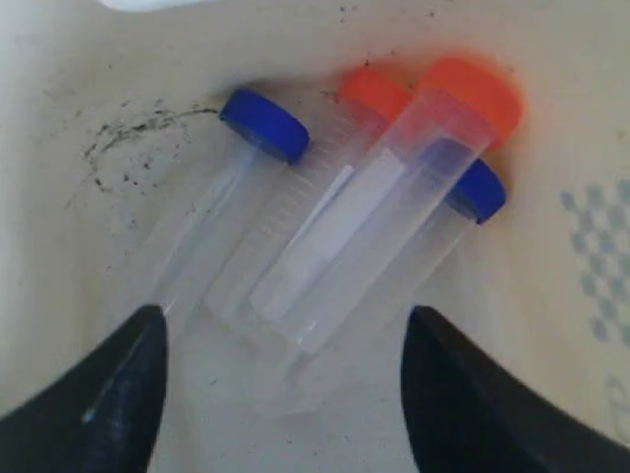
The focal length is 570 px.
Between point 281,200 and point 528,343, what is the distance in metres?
0.106

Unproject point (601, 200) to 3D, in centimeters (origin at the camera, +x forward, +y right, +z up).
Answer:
(16.1, 7.8, 1.0)

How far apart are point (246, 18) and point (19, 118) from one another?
0.067 meters

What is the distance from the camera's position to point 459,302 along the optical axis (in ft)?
0.758

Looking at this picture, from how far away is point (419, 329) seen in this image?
0.110 metres

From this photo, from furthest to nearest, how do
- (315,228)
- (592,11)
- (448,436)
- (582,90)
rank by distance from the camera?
(315,228) → (582,90) → (592,11) → (448,436)

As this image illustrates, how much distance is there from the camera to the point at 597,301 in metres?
0.174

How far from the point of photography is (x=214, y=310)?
0.737 ft

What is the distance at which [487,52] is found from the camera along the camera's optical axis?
0.176m

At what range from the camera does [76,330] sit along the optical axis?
8.15 inches

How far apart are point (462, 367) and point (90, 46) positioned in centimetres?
12.0

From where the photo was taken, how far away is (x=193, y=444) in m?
0.224

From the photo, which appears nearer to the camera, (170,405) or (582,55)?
(582,55)

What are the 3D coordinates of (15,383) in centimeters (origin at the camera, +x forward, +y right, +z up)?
(16.1, -8.3, -4.0)

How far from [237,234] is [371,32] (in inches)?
3.66

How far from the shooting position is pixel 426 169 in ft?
0.654

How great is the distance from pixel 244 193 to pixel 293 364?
0.069 metres

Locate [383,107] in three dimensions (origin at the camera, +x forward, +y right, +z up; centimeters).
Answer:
(20.5, 2.5, 4.6)

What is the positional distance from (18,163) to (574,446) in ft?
0.501

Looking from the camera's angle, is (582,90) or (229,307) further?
(229,307)

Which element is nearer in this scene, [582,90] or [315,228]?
[582,90]

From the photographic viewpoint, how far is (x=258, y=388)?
0.742ft

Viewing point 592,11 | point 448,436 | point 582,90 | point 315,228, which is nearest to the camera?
point 448,436
